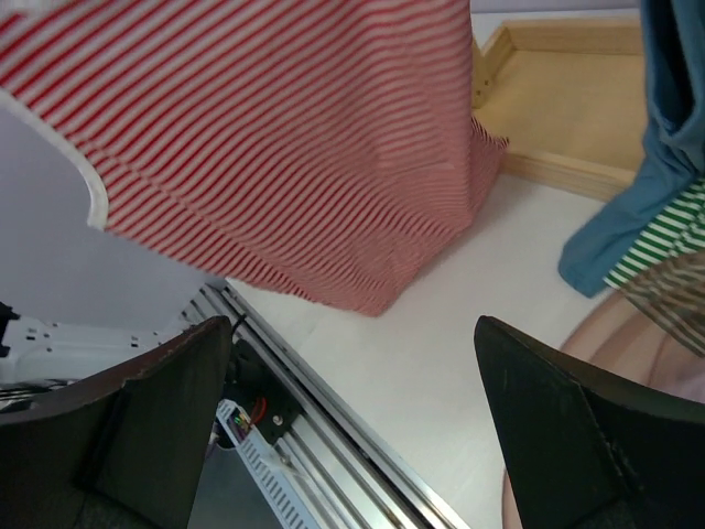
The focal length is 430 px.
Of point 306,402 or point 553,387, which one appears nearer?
point 553,387

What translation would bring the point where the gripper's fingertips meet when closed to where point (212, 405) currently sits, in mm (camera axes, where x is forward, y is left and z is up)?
(-18, 42, -22)

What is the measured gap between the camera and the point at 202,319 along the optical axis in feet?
2.789

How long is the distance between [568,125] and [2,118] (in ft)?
2.572

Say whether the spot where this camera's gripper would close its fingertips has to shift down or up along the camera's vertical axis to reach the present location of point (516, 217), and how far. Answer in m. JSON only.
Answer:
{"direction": "up", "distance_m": 0.087}

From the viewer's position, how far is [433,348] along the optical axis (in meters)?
0.545

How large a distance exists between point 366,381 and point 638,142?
45.1 cm

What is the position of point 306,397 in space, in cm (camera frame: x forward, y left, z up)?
(62.1, 7.2, -18.4)

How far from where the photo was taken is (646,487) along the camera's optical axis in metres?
0.063

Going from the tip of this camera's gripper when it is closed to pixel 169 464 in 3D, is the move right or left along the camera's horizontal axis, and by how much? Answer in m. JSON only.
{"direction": "left", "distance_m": 0.042}

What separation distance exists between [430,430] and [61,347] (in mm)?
428

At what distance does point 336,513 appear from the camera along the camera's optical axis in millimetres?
514

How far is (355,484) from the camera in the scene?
51.9 centimetres

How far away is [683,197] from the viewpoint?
0.395 m

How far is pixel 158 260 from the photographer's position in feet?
2.699

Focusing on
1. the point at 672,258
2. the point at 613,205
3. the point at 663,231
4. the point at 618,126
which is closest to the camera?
the point at 672,258

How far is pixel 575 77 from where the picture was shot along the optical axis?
2.012 feet

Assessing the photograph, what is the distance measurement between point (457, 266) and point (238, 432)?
0.415 meters

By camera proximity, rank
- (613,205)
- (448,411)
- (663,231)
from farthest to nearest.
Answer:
(448,411) > (613,205) > (663,231)

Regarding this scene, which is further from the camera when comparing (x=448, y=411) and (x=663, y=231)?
(x=448, y=411)

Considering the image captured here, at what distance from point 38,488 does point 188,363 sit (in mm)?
52

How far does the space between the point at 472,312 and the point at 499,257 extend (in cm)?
8.1

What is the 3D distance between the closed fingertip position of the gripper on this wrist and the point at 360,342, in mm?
472

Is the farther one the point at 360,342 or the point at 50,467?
the point at 360,342

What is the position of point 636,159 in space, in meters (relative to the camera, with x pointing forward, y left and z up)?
(0.508, -0.332, 0.131)

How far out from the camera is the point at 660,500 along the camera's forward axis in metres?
0.063

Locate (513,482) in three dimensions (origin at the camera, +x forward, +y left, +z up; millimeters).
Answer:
(115, -42, -57)
